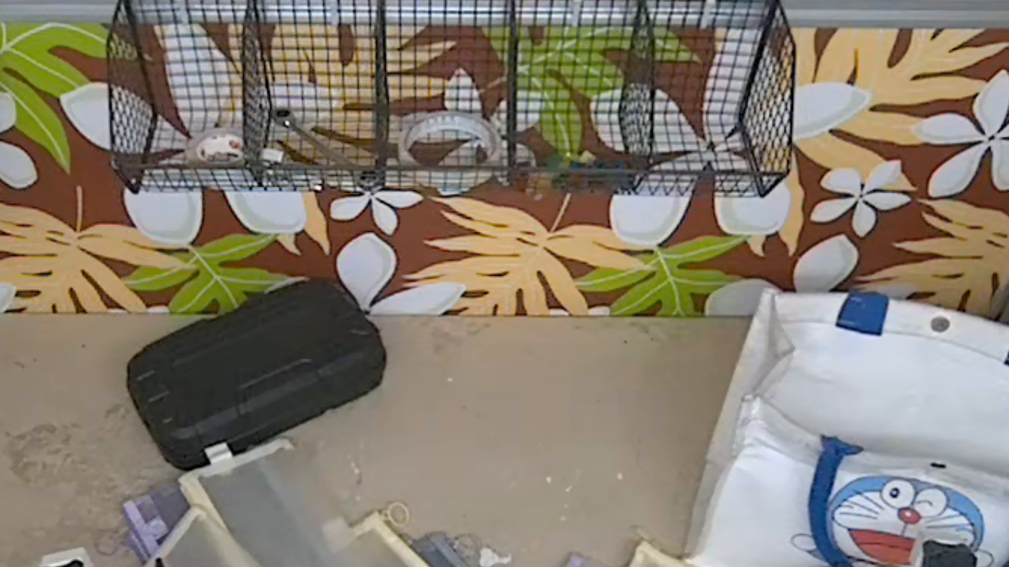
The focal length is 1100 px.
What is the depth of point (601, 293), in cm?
125.8
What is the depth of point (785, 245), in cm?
120.0
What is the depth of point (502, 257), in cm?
120.6
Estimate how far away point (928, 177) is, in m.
1.13
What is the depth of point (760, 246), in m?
1.20
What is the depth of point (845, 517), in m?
0.91
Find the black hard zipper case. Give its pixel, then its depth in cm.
(312, 353), 112.8 cm
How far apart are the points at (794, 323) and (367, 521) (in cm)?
42.4
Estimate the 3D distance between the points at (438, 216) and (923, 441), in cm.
52.1
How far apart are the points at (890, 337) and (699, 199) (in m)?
0.27
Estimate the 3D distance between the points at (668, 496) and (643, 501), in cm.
2.6
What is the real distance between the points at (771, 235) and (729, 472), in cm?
37.1
